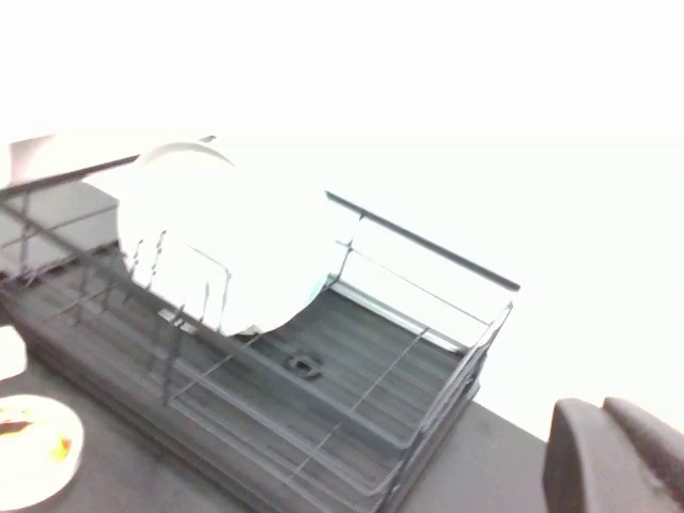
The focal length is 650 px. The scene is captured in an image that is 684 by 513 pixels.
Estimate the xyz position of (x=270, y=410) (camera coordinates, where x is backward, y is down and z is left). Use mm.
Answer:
(-587, 127, 62)

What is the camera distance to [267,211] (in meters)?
0.620

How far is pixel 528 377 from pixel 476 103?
0.951ft

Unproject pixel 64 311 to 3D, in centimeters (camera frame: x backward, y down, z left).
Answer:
(-61.9, 3.9, 26.1)

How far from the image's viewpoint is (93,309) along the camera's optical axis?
0.639 m

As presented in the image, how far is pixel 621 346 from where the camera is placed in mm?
630

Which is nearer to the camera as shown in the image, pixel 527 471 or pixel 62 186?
pixel 527 471

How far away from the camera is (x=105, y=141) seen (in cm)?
88.0

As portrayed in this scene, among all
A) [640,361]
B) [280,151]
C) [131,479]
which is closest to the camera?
[131,479]

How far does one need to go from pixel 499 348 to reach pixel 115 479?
402 mm

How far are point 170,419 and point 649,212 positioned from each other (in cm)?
45.3

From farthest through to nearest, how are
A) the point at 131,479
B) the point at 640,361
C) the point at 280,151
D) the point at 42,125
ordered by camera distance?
the point at 42,125
the point at 280,151
the point at 640,361
the point at 131,479

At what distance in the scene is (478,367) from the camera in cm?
68.6

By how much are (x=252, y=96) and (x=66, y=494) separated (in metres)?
0.458

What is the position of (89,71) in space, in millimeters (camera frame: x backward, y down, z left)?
(-848, -259, 325)

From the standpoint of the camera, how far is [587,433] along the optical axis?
0.327ft

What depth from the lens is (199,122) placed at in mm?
789

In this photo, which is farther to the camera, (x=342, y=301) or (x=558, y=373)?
(x=342, y=301)

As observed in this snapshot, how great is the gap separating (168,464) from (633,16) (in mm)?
525

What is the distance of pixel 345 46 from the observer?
2.178ft

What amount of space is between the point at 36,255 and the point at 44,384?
0.198m

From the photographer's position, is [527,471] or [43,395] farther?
[527,471]

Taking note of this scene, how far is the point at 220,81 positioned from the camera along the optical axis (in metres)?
0.753
